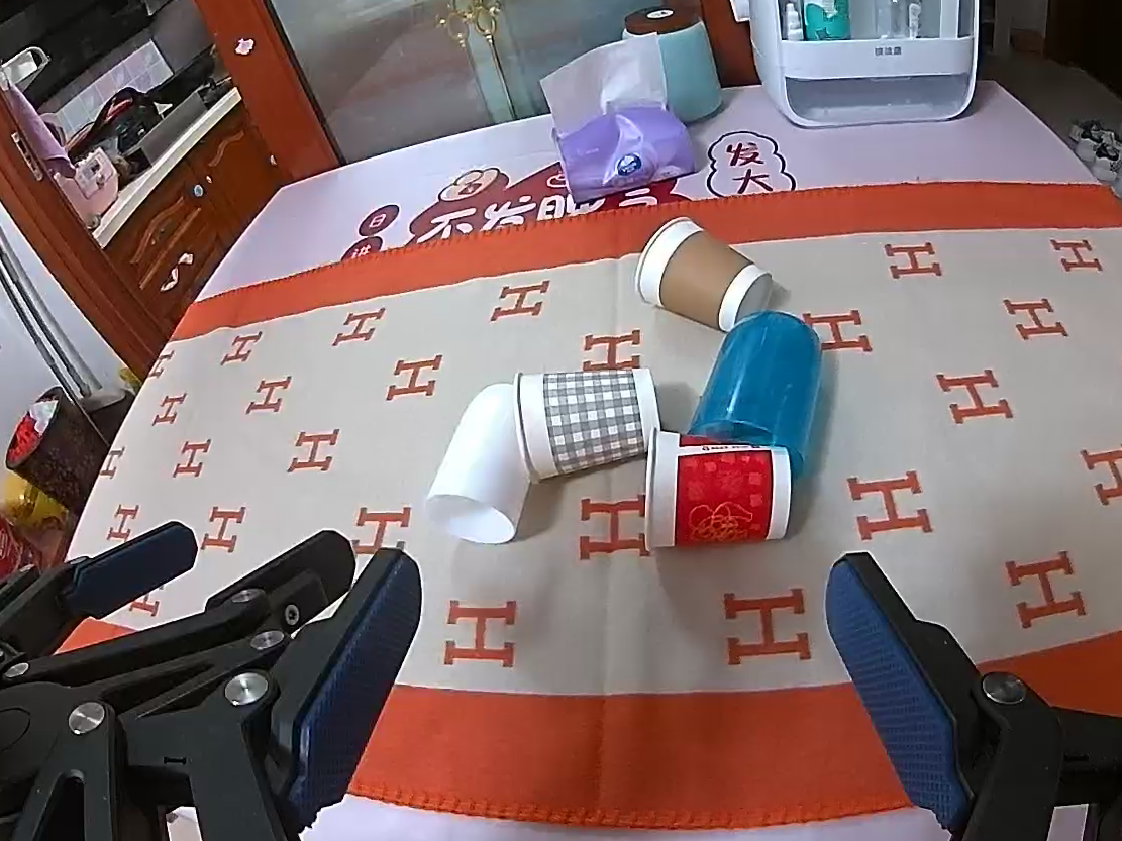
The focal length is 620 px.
How much jaw opening does the blue plastic cup at 760,392 require? (Unit: cm)
=> 7.0 centimetres
Tell me how wide the red cup at 710,493 is. (Unit: cm)
=> 8.1 centimetres
Please identify which of the purple tissue pack and the blue plastic cup at 760,392 is nearest the camera.
=> The blue plastic cup
